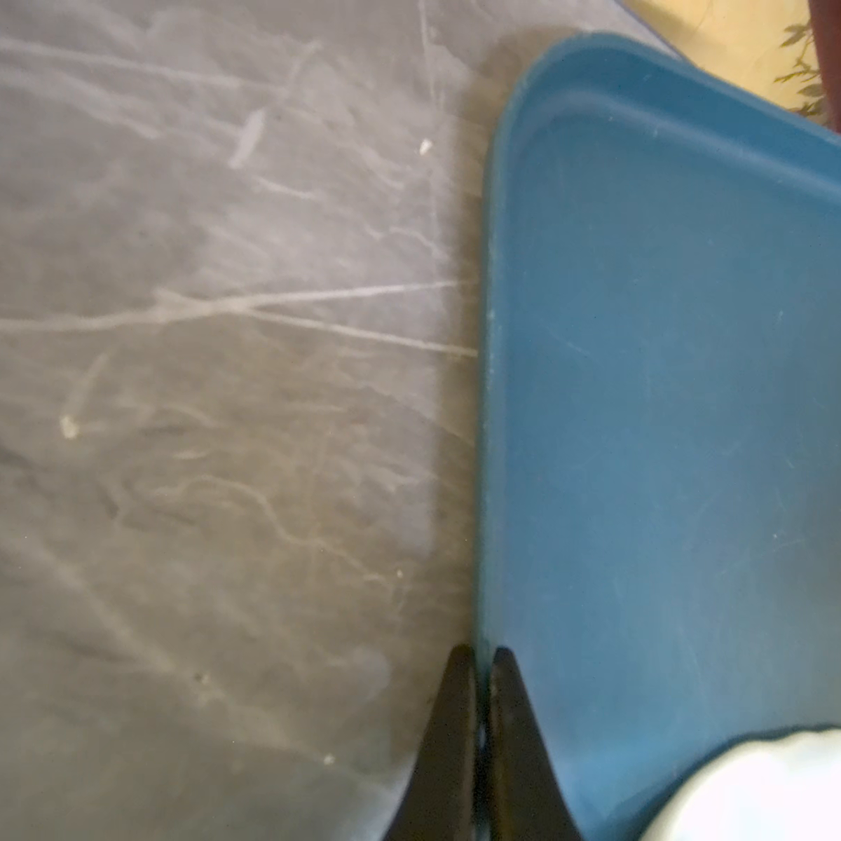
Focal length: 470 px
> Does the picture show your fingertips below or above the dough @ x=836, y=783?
above
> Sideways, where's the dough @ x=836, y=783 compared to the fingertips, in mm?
109 millimeters to the right
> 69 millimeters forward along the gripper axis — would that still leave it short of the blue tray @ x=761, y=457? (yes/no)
no
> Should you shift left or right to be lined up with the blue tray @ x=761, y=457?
right
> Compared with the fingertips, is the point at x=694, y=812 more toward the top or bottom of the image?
bottom
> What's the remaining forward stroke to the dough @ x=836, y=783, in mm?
15 millimeters
